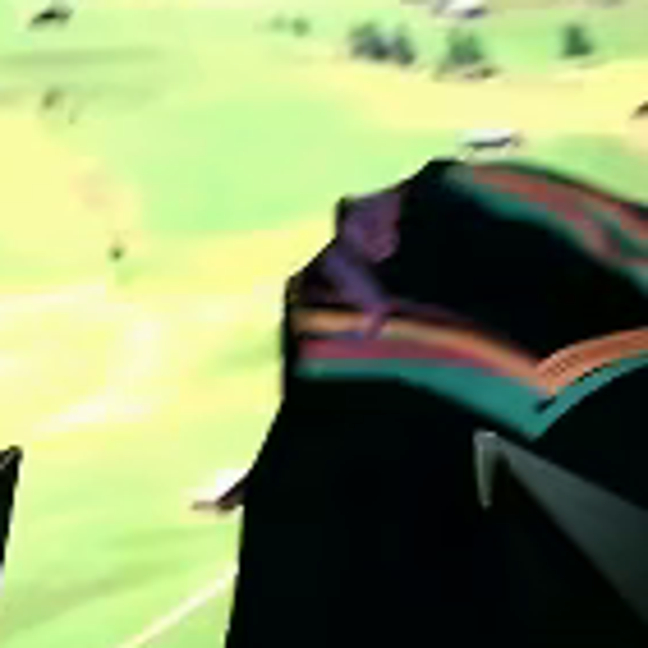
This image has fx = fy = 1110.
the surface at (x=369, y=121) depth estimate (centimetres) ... 36.8
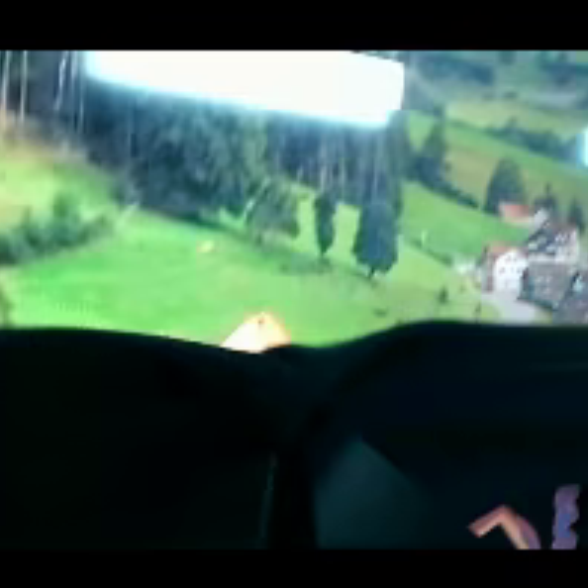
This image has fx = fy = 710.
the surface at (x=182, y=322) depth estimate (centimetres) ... 30.0
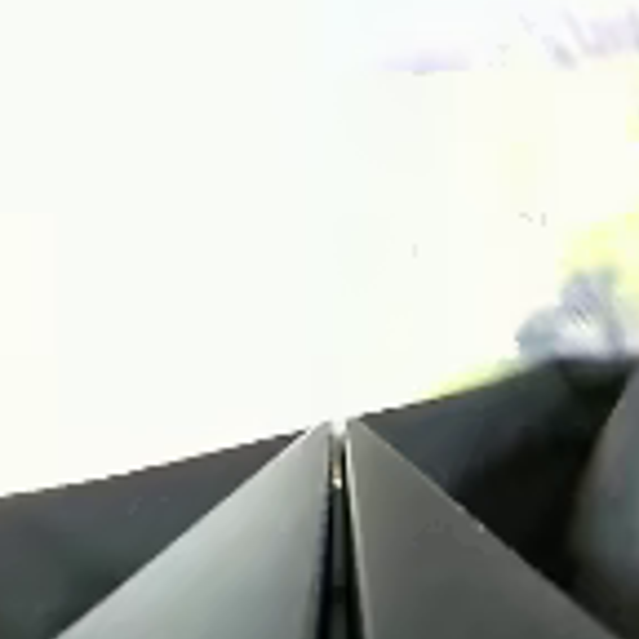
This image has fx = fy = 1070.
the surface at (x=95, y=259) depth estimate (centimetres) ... 35.6
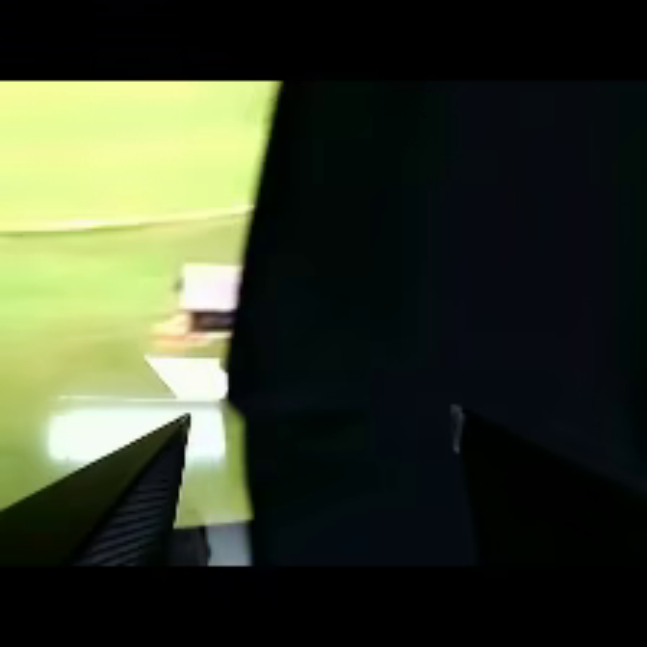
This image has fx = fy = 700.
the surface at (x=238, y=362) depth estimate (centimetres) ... 19.5
